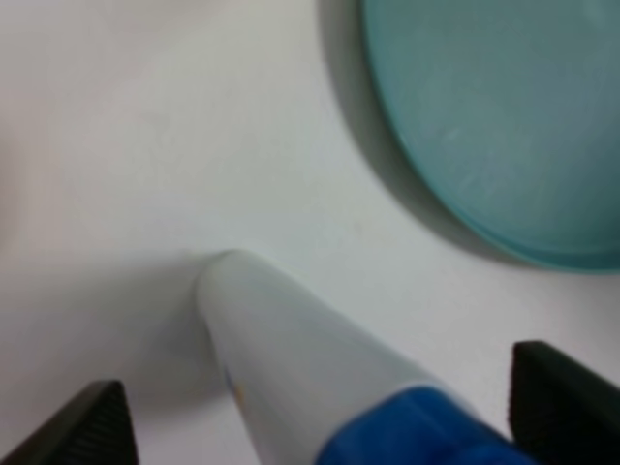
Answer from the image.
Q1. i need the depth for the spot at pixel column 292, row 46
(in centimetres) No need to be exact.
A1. Its depth is about 22 cm.

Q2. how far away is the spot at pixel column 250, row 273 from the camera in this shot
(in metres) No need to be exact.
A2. Around 0.20 m.

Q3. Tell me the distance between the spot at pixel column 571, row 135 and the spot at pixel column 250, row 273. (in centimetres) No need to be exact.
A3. Estimated: 16 cm.

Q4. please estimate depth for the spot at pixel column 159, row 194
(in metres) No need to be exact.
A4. The camera is 0.21 m from the spot at pixel column 159, row 194.

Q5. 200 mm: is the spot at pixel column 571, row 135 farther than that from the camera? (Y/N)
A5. Y

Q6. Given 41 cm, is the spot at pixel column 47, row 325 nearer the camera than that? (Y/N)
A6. Y

